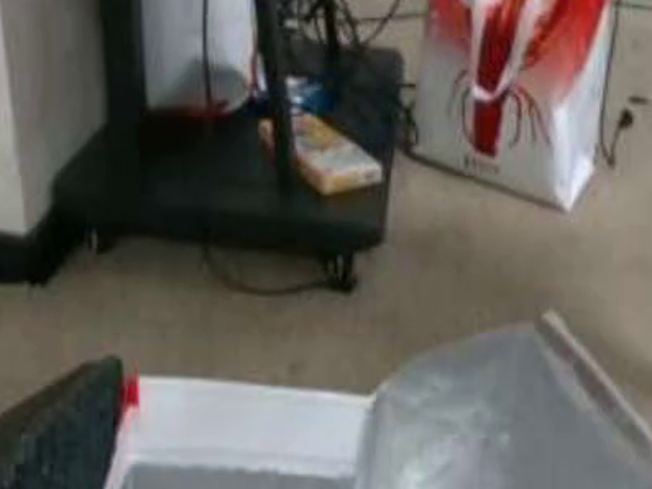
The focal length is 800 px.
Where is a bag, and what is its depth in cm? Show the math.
Location: (516, 53)
Opposite edges: (424, 43), (605, 64)
Size in the image = sqrt((605 - 424)^2 + (64 - 43)^2) = 182 px
True size ≈ 27.8 cm
Distance = focal length * true size / size in the image = 800 * 27.8 / 182 = 122.2 cm
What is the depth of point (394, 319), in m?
0.960
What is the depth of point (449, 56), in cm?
123.3
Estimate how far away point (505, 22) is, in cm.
116.7
